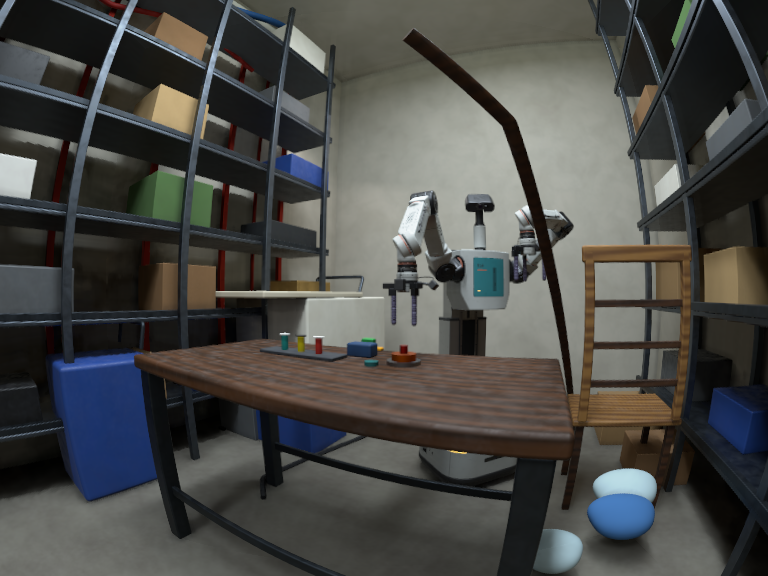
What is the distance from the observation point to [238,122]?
2601 millimetres

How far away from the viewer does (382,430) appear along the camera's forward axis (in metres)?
0.613

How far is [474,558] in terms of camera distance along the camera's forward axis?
1036 millimetres

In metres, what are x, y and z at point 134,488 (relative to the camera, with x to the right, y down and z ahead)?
(-1.276, 1.025, 1.288)

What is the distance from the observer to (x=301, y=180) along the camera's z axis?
9.162 feet

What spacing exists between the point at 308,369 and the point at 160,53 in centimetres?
207.1

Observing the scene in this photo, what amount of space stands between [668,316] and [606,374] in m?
0.835

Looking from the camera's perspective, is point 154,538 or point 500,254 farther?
point 500,254

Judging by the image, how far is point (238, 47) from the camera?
7.750ft

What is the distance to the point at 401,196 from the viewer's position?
3878mm

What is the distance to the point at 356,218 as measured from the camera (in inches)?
162.29

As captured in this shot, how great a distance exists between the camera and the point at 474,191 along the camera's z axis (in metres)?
3.521

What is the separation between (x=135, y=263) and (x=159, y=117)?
97.6cm

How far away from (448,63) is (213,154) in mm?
1832

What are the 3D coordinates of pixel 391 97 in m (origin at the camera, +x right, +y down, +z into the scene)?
(0.093, -2.359, 3.952)

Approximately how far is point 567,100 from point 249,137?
3256mm

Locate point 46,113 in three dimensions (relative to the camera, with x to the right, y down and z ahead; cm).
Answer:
(-170.2, -88.0, 104.1)

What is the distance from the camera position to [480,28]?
3.051m

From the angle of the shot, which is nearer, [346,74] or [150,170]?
[150,170]

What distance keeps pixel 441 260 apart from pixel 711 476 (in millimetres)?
1966

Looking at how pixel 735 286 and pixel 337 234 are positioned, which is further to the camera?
pixel 337 234

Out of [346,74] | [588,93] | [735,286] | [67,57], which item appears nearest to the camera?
[735,286]

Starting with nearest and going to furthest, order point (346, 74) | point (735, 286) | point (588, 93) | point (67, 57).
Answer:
point (735, 286)
point (67, 57)
point (588, 93)
point (346, 74)
